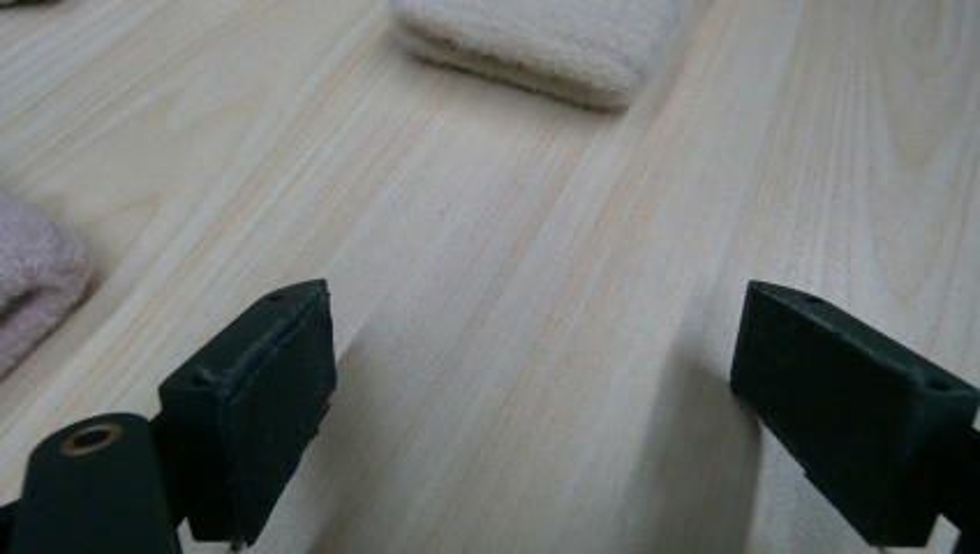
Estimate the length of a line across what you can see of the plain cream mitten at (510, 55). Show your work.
Actual span ~ 7.4 cm
Endpoints: (419, 55), (671, 55)
Span in the image = 671 - 419 = 252 px
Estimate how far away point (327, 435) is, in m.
0.096
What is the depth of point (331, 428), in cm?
9.7
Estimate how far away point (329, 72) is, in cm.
14.3
